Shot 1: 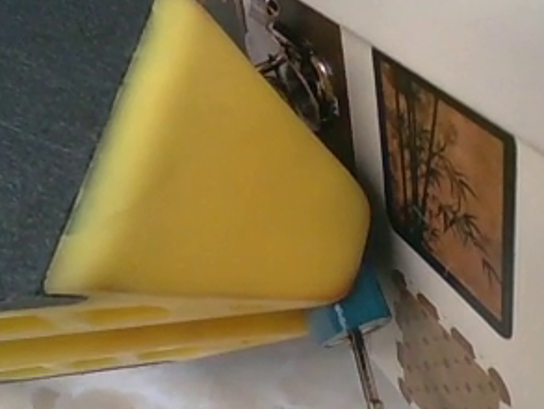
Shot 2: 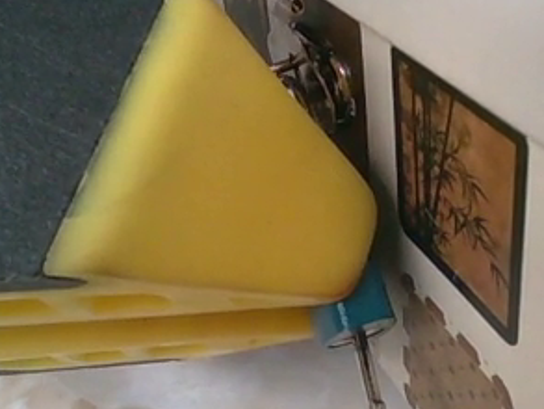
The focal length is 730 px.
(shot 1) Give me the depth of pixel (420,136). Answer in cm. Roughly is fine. Approximately 8 cm.
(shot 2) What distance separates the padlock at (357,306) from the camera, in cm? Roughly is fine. Approximately 9 cm.
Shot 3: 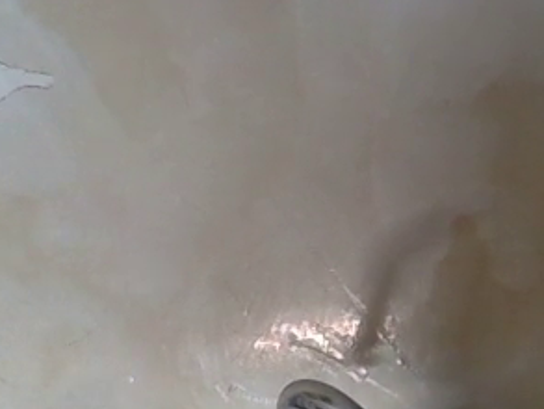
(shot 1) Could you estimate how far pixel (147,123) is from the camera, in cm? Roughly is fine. Approximately 7 cm.
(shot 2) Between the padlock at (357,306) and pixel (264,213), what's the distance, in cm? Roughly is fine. Approximately 2 cm.
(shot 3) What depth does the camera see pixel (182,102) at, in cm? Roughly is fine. Approximately 10 cm.
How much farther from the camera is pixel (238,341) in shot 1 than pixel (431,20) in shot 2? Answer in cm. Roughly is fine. 4 cm.
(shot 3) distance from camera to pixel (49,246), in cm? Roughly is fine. Approximately 12 cm.
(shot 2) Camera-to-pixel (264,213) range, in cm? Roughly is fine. Approximately 8 cm.
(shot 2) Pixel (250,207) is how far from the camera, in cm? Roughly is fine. Approximately 8 cm.
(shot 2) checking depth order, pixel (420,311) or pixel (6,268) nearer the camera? Pixel (6,268).
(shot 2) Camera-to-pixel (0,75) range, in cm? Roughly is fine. Approximately 8 cm.
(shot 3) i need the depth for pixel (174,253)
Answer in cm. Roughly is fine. Approximately 11 cm.
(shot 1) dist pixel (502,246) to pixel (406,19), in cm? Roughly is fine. Approximately 3 cm.
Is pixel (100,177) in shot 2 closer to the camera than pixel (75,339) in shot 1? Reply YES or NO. YES.
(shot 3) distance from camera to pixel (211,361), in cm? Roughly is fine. Approximately 12 cm.
